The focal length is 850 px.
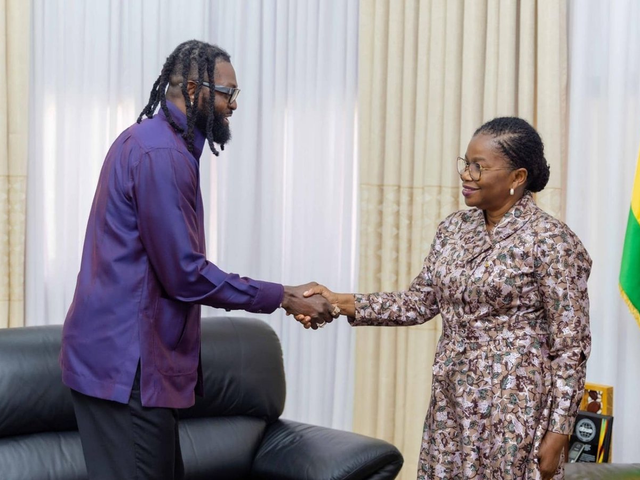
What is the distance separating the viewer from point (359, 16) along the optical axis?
386 centimetres

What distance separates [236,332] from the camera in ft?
10.6

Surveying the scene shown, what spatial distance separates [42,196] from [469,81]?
2.06m

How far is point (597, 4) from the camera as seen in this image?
3438 millimetres

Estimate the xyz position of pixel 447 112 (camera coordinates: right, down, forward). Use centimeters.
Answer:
(55, -55, 365)

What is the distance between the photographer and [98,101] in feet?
13.6

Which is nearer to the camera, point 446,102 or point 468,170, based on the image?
point 468,170

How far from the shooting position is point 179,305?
203 cm

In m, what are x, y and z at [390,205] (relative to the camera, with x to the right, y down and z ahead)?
(0.31, -0.15, 3.79)

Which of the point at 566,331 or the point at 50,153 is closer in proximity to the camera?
the point at 566,331

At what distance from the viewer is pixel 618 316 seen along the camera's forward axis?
3.43 m

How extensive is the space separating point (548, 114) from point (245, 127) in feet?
4.98

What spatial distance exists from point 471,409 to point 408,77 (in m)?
2.01

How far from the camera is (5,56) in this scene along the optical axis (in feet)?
12.7

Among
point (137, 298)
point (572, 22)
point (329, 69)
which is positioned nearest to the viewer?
point (137, 298)

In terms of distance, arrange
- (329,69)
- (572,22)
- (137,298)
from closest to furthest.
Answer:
(137,298) < (572,22) < (329,69)

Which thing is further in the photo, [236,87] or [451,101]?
[451,101]

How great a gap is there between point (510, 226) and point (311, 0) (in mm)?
2326

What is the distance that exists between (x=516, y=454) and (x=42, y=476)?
1645 mm

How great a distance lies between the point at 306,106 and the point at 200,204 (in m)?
2.10

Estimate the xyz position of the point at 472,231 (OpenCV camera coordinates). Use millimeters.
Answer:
(399, -23, 2231)

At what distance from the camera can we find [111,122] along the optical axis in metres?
4.16

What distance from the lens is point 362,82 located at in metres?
3.85
